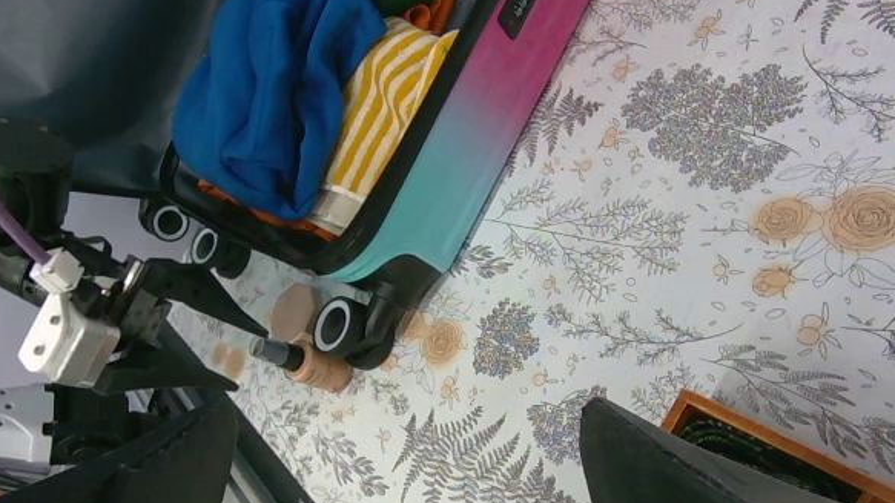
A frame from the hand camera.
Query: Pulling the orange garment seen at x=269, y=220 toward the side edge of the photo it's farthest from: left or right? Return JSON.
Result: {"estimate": "right"}
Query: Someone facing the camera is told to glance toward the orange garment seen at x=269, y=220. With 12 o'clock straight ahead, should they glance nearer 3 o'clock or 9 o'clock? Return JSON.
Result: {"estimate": "3 o'clock"}
